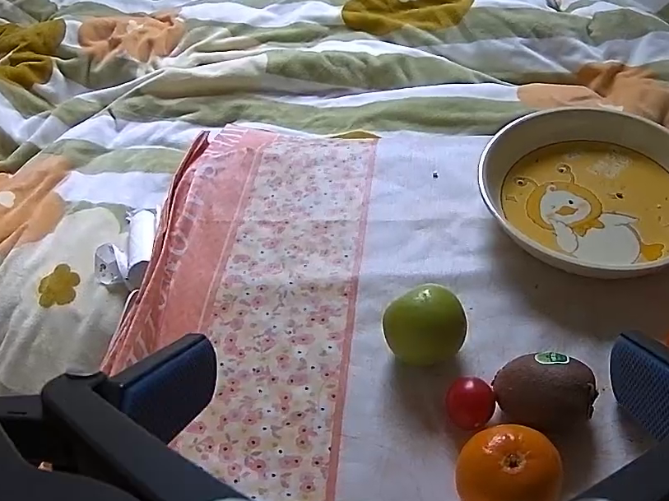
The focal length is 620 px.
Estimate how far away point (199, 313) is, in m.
0.439
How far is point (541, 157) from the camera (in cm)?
54.3
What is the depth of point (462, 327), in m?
0.386
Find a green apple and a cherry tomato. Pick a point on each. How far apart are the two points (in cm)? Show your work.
Green apple: pixel (424, 324), depth ≈ 37.5 cm
Cherry tomato: pixel (470, 402), depth ≈ 35.0 cm
Gap in the image plane ≈ 5.1 cm
Depth gap = 37.5 - 35.0 = 2.5 cm
Total distance = √(gap in the image plane² + depth gap²) = √(5.1² + 2.5²) = 5.7 cm
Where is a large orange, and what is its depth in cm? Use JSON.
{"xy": [506, 465], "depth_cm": 29.7}
